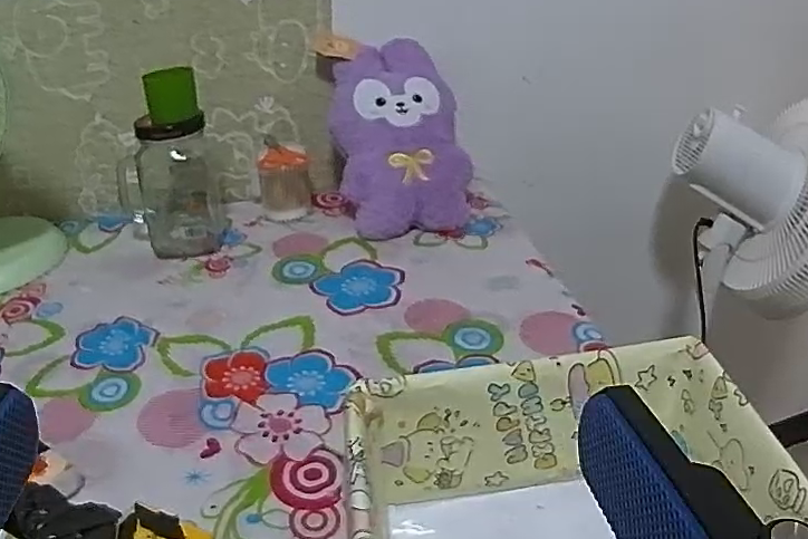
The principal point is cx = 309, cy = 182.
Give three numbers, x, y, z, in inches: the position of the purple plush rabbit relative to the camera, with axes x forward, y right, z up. (27.1, 4.0, 1.1)
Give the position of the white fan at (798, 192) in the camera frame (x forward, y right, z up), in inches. (26.1, 22.9, 0.3)
